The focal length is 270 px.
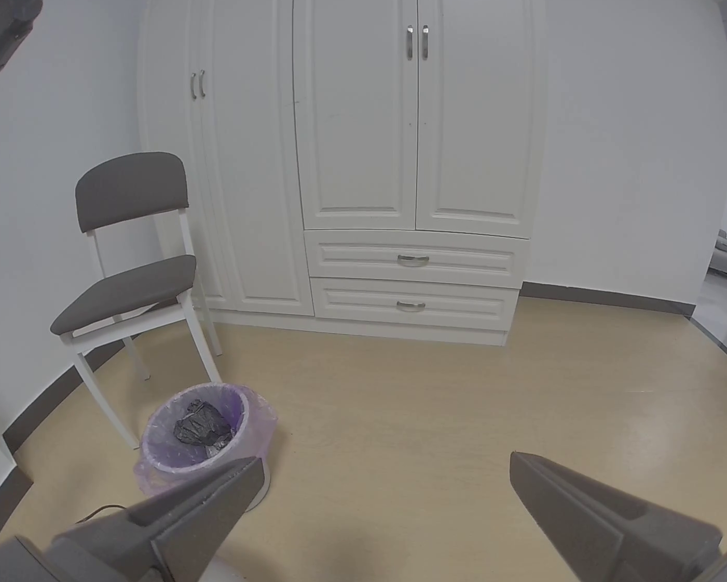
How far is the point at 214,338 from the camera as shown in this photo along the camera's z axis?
3.291 feet

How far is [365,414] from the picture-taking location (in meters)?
0.733

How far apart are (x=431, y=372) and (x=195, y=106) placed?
1.349 m

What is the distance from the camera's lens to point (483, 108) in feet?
2.281

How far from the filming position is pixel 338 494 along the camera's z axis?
510 mm

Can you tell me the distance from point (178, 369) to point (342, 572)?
0.957 meters

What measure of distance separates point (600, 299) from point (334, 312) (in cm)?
158.7

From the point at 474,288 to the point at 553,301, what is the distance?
2.784 ft

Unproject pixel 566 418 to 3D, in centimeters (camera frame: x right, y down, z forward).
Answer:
(62.5, 37.7, 63.3)

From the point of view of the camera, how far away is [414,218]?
2.895 feet

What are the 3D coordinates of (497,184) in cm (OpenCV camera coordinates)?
(41.8, -34.7, 77.7)

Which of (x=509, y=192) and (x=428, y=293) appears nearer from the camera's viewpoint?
(x=509, y=192)

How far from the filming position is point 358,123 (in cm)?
79.7

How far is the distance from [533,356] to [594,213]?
0.925m

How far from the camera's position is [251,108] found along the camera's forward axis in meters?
0.832

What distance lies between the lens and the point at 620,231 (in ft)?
3.705

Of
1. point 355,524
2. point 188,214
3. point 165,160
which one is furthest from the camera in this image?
point 188,214

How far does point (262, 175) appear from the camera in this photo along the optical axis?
0.928 metres

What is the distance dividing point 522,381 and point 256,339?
1088 millimetres

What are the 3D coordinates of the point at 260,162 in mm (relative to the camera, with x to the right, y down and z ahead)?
(-371, -465, 909)

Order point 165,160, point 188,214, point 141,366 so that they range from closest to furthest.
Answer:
point 165,160 < point 141,366 < point 188,214

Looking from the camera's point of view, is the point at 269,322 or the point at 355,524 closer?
the point at 355,524

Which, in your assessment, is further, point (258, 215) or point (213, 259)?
point (213, 259)
